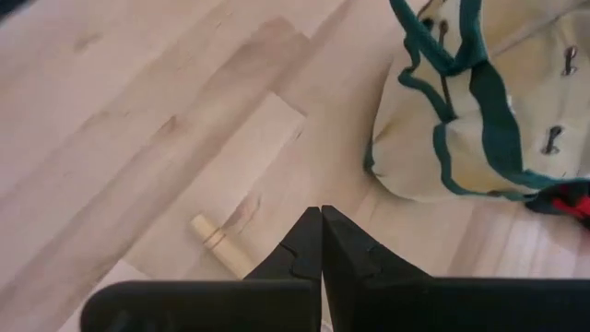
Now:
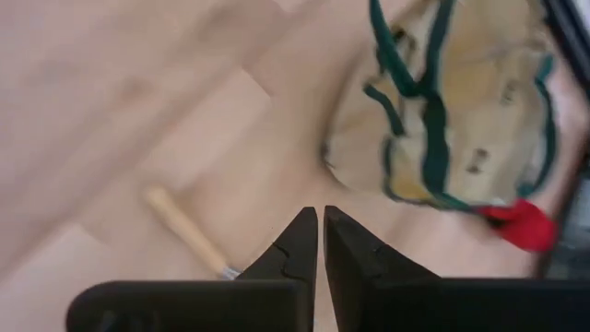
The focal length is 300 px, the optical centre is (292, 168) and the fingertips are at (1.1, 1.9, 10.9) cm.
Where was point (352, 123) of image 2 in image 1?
[392, 121]
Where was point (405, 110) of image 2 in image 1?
[450, 91]
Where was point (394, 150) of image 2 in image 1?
[447, 137]
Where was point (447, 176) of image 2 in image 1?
[521, 149]
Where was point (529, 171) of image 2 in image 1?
out of view
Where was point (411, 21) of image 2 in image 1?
[437, 6]
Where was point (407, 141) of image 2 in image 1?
[458, 123]
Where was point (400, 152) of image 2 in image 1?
[455, 137]
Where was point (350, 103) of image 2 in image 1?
[387, 102]
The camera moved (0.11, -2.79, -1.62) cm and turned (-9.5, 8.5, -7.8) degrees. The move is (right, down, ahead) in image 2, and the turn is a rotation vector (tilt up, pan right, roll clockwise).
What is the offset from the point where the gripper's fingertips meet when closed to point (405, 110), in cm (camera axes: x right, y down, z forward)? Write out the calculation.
In image 1: (450, 91)
Lens distortion: small
Corrected for the turn = (450, 91) rotated by (9.5, -8.5, 7.8) degrees = (415, 62)
Shift in y = 62 - 110 = -48 px
Pixels from centre = 62 - 168 = -106 px
Depth = (focal length × move down - pixels from centre × move ahead) / shift = (300 × (-2.79) - (-106) × (-1.62)) / (-48) = (-837 - 171.72) / (-48) = -1008.72 / (-48) = 21.0 cm
Right of the camera = (x - centre x) × depth / focal length = (405 - 292) × 21.0 / 300 = 7.9 cm
Down from the camera = (y - centre y) × depth / focal length = (110 - 168) × 21.0 / 300 = -4.1 cm
From the fingertips = (right, down, depth) - fingertips = (7.9, -4.1, 21.0) - (1.1, 1.9, 10.9) = (6.8, -6.0, 10.1) cm
Would the fingertips close on that exact spot? no
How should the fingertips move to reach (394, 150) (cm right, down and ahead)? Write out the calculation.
In image 1: (447, 137)
Lens distortion: small
Corrected for the turn = (447, 137) rotated by (9.5, -8.5, 7.8) degrees = (403, 107)
Shift in y = 107 - 150 = -43 px
Pixels from centre = 107 - 168 = -61 px
Depth = (focal length × move down - pixels from centre × move ahead) / shift = (300 × (-2.79) - (-61) × (-1.62)) / (-43) = (-837 - 98.82) / (-43) = -935.82 / (-43) = 21.8 cm
Right of the camera = (x - centre x) × depth / focal length = (394 - 292) × 21.8 / 300 = 7.4 cm
Down from the camera = (y - centre y) × depth / focal length = (150 - 168) × 21.8 / 300 = -1.3 cm
From the fingertips = (right, down, depth) - fingertips = (7.4, -1.3, 21.8) - (1.1, 1.9, 10.9) = (6.3, -3.2, 10.9) cm
Would the fingertips close on that exact spot? no
